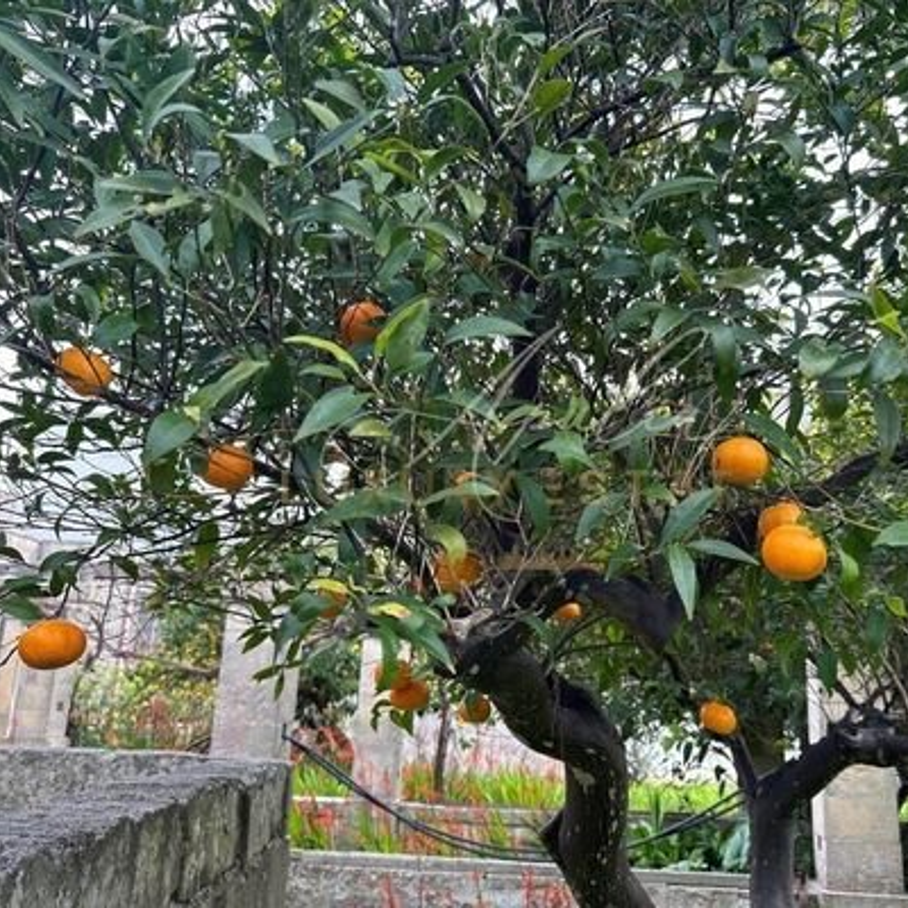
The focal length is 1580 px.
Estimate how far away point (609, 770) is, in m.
1.861
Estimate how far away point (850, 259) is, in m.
1.700
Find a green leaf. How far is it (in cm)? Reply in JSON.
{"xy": [30, 55], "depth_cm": 131.3}
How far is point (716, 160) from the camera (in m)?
1.620
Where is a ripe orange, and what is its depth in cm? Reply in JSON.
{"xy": [53, 643], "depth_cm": 152.0}
